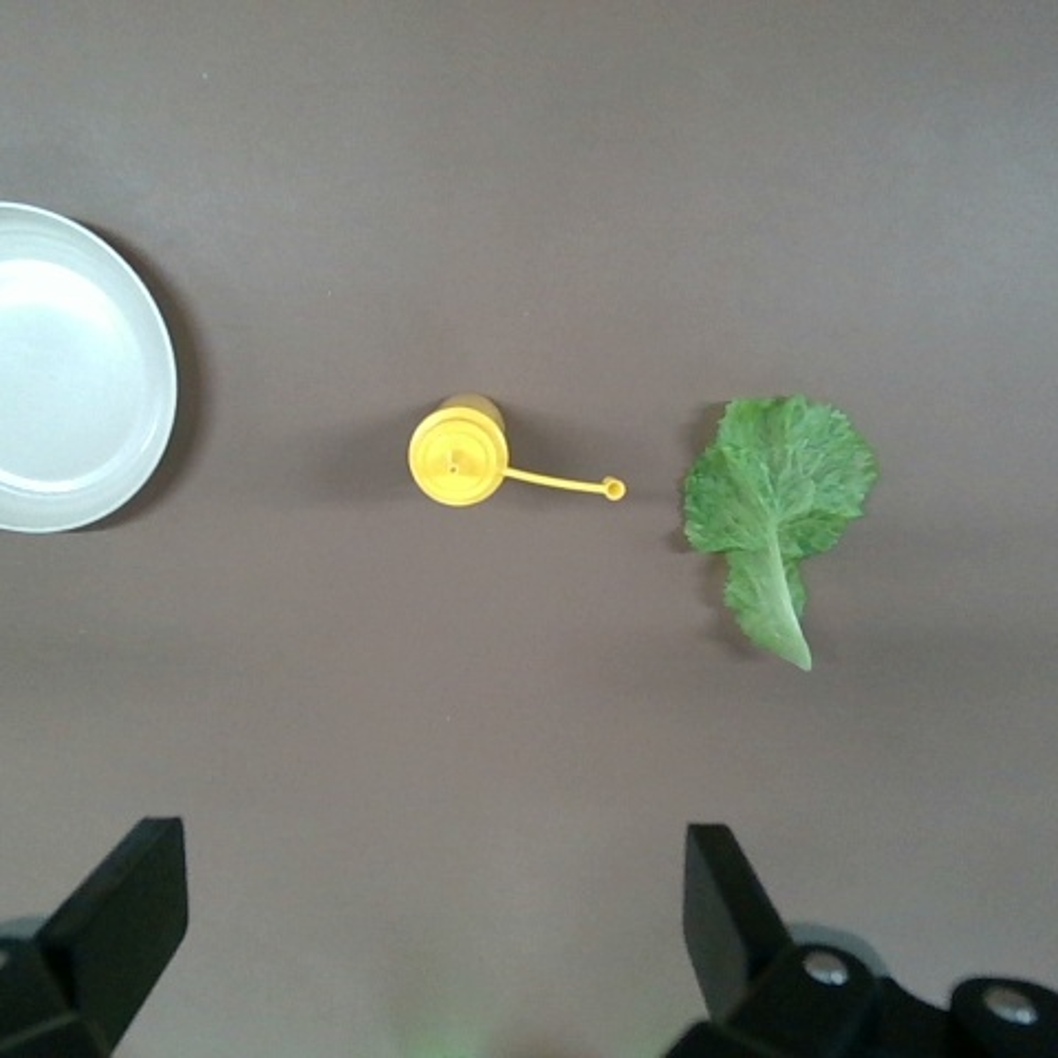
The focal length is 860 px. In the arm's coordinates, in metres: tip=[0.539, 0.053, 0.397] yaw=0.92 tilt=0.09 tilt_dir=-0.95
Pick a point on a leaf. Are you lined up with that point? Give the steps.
Leaf: at (785, 474)
Going straight down, the gripper lands at: (493, 499)
Error right in the picture: about 0.182 m
Error up in the picture: about 0.018 m
Picture right, in the arm's axes = (cos(yaw), sin(yaw)) = (cos(0.92), sin(0.92)) = (0.606, 0.796)
Picture up, in the arm's axes = (-sin(yaw), cos(yaw)) = (-0.796, 0.606)
Move = error right * picture right + error up * picture up = 0.182 * (0.606, 0.796) + 0.018 * (-0.796, 0.606) = (0.096, 0.156) m
Goal = tip + move = (0.539, 0.053) + (0.096, 0.156) = (0.635, 0.209) m
Distance to move = sqrt(0.096^2 + 0.156^2) = 0.183 m
Lined up (within 0.02 m)? 0.183 >= 0.02, so no
